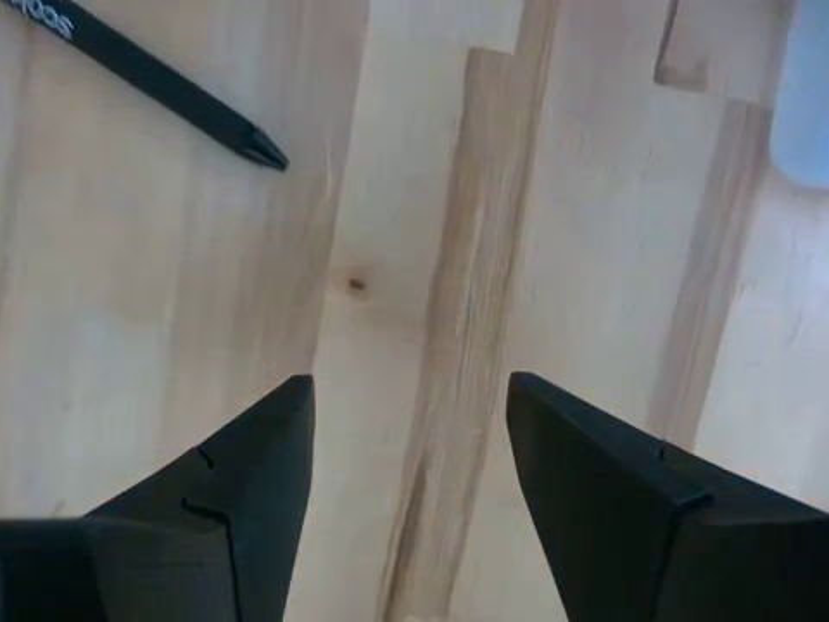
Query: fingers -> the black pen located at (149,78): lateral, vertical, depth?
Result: 71 mm to the left, 62 mm up and 69 mm forward
